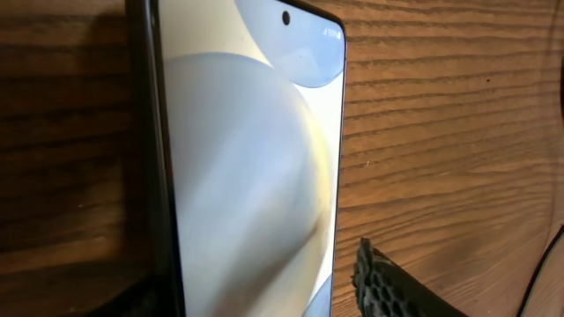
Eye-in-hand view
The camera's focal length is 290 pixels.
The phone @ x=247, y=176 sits 3.3 cm from the gripper's fingertips.
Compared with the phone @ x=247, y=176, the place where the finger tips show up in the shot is lower.
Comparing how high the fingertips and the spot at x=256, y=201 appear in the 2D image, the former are lower.
